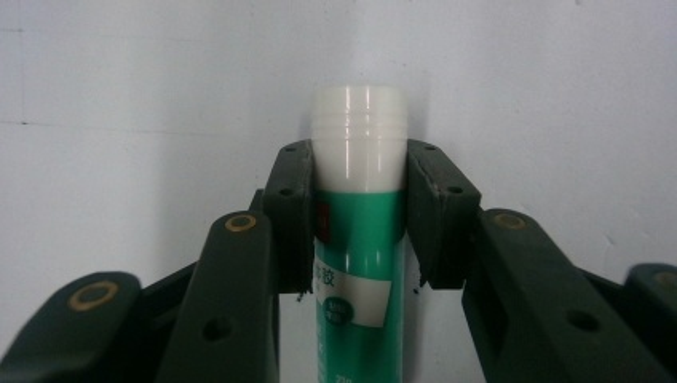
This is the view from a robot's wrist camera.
By my estimate, the white table cover at x=126, y=96 is 0.113 m from the camera.
Looking at the surface at x=575, y=230 and the white cap at x=358, y=133, the camera sits closer to the white cap at x=358, y=133.
Measured from the camera, the green glue stick at x=356, y=264 is 0.079 m away.
When the surface at x=15, y=169 and the surface at x=649, y=39 are compared by distance to the camera, the closer is the surface at x=649, y=39.
Along the camera's viewing axis, the surface at x=423, y=222 is 0.074 m out.
The distance from the white table cover at x=126, y=96 to the surface at x=575, y=230 is 0.147 m.
In this image, the depth of the surface at x=245, y=45 is roughly 0.106 m.
Seen from the camera, the surface at x=455, y=229 lies at a depth of 0.068 m.
